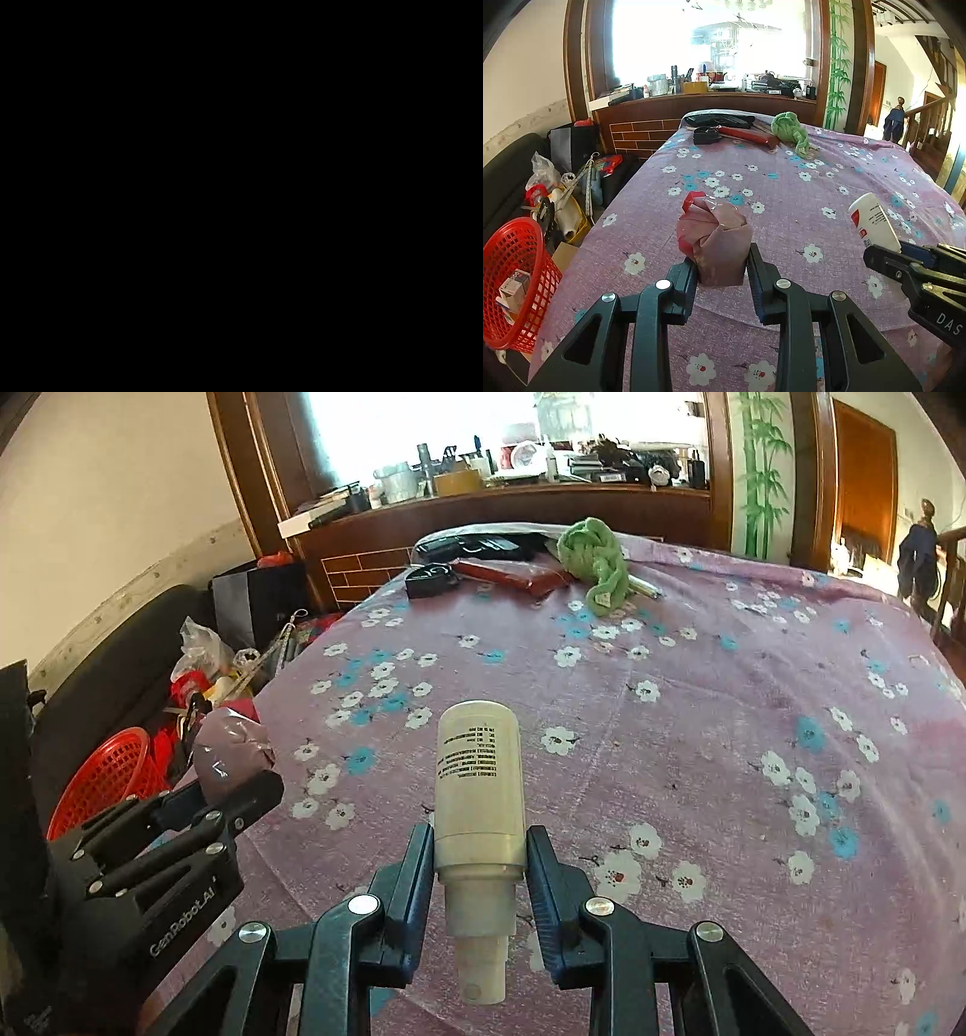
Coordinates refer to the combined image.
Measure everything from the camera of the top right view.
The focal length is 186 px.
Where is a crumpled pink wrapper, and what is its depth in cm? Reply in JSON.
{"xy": [715, 241], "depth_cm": 9.1}
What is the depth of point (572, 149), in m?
0.719
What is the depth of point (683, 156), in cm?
35.5
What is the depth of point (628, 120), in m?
0.820
